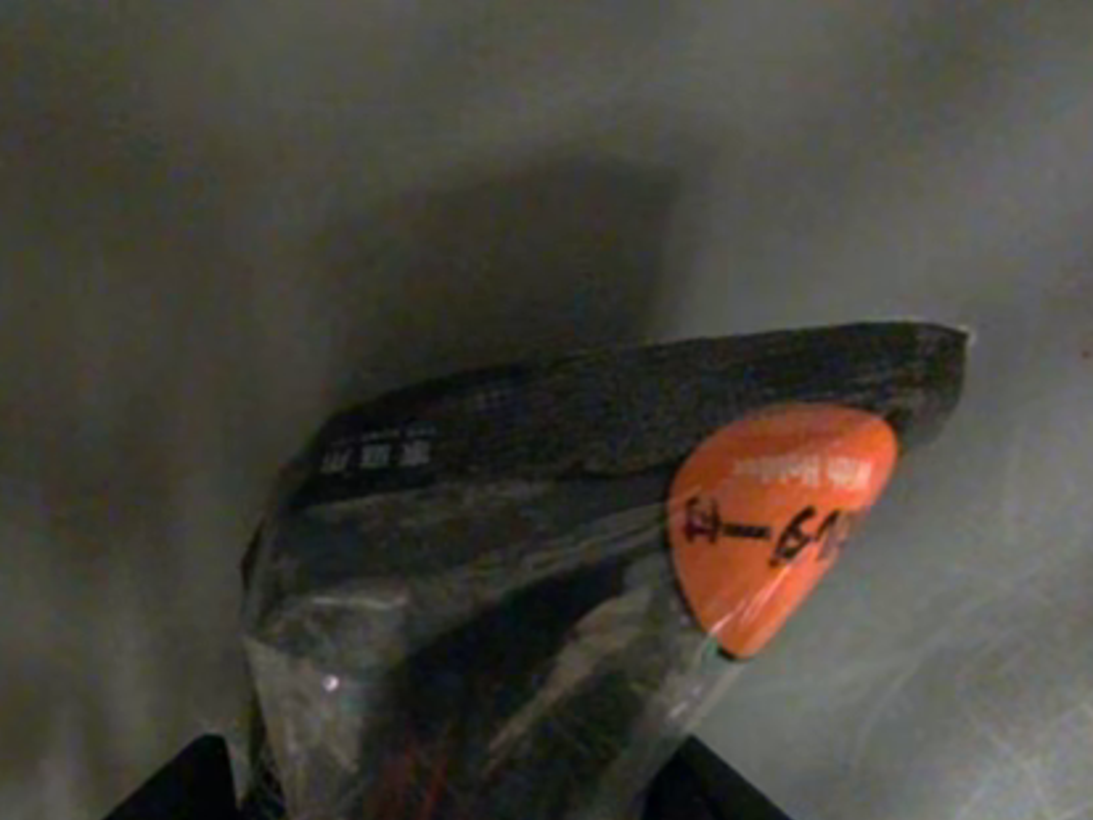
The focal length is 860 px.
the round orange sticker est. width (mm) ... 19
